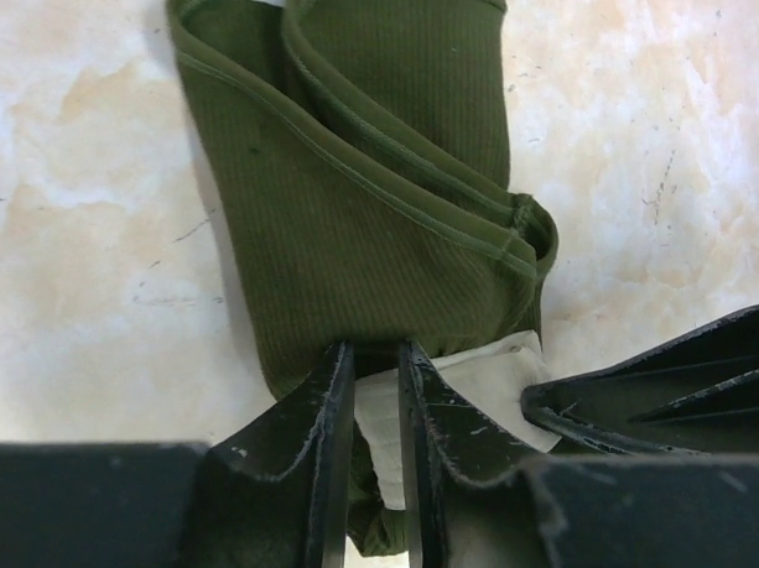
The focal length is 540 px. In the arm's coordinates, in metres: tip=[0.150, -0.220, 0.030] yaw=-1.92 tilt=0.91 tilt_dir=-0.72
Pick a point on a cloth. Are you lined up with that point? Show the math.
Cloth: pixel (488, 371)
Going straight down, the gripper lands at: (375, 354)
Gap right in the image: about 0.040 m
Gap up in the image: about -0.009 m
Image right, in the arm's axes = (cos(yaw), sin(yaw)) = (cos(-1.92), sin(-1.92)) = (-0.342, -0.940)
Image up, in the arm's axes = (-sin(yaw), cos(yaw)) = (0.940, -0.342)
Move = gap right * image right + gap up * image up = 0.040 * (-0.342, -0.940) + (-0.009) * (0.940, -0.342) = (-0.022, -0.035) m
New position = tip + move = (0.150, -0.220) + (-0.022, -0.035) = (0.128, -0.255) m
Distance to move = sqrt((-0.022)^2 + (-0.035)^2) = 0.041 m
Lined up (within 0.02 m)? 0.041 >= 0.02, so no
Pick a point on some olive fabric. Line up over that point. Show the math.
Olive fabric: pixel (342, 83)
Going straight down, the gripper lands at: (375, 354)
Gap right in the image: about -0.010 m
Gap up in the image: about 0.073 m
Image right, in the arm's axes = (cos(yaw), sin(yaw)) = (cos(-1.92), sin(-1.92)) = (-0.342, -0.940)
Image up, in the arm's axes = (-sin(yaw), cos(yaw)) = (0.940, -0.342)
Move = gap right * image right + gap up * image up = -0.010 * (-0.342, -0.940) + 0.073 * (0.940, -0.342) = (0.072, -0.016) m
New position = tip + move = (0.150, -0.220) + (0.072, -0.016) = (0.222, -0.236) m
Distance to move = sqrt(0.072^2 + (-0.016)^2) = 0.074 m
Lined up already (within 0.02 m)? 0.074 >= 0.02, so no
